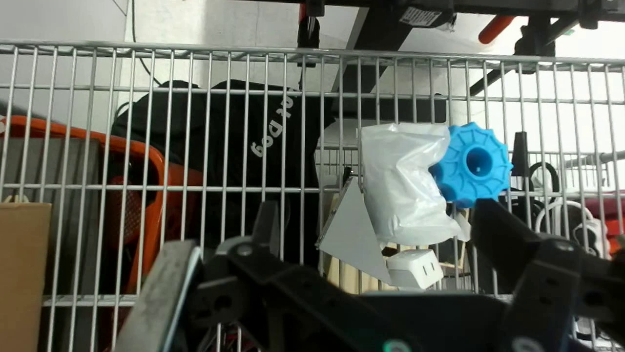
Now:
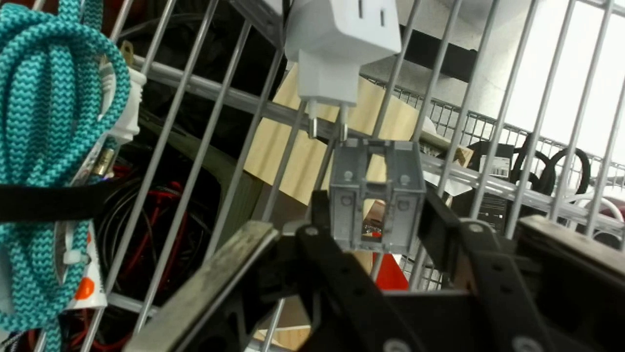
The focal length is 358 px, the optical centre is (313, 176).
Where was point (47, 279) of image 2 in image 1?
out of view
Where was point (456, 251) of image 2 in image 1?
on the gripper
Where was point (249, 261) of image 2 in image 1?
on the gripper
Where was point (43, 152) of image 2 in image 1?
out of view
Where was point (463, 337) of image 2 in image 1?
on the gripper
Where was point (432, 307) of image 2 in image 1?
on the gripper
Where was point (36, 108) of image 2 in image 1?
out of view
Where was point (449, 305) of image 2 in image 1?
on the gripper
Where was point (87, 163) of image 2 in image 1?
out of view
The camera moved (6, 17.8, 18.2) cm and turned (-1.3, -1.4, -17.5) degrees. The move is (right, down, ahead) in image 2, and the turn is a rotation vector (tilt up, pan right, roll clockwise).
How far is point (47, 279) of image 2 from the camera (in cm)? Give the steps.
Match in image 1: out of view, so can't triangulate
Depth ≈ 13.7 cm
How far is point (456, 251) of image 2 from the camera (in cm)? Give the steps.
Match in image 1: it moves with the camera, so can't triangulate
Depth ≈ 12.7 cm
